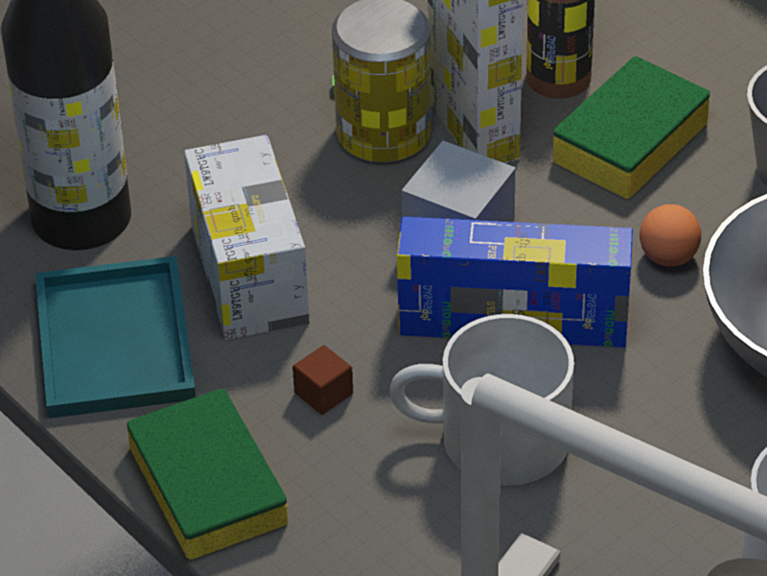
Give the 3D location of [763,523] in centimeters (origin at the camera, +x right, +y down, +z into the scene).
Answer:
(21.1, 13.1, 147.2)

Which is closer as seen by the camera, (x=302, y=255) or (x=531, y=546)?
(x=531, y=546)

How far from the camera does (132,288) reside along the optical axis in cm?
194.5

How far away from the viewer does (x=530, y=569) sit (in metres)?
1.74

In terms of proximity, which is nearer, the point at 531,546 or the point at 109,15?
the point at 531,546

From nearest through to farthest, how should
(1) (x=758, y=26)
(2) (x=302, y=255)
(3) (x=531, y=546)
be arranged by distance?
(3) (x=531, y=546)
(2) (x=302, y=255)
(1) (x=758, y=26)

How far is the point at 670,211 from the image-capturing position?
192.9 cm

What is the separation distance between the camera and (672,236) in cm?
192.1

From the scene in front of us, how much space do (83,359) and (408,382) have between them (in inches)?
9.86

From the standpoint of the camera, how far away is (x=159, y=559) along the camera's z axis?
1.80m

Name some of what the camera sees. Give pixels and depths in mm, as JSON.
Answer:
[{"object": "box", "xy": [514, 276], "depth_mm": 1856}, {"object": "sponge", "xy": [207, 473], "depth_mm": 1786}]

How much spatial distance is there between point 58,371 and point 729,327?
47.5cm

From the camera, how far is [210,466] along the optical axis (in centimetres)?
179.0

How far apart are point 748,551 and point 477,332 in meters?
0.25

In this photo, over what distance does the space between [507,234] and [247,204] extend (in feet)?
0.62

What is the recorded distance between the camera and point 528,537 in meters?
1.76

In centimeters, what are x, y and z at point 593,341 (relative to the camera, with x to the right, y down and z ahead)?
(15.1, 3.8, 189.4)

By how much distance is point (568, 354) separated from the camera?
1.79 m
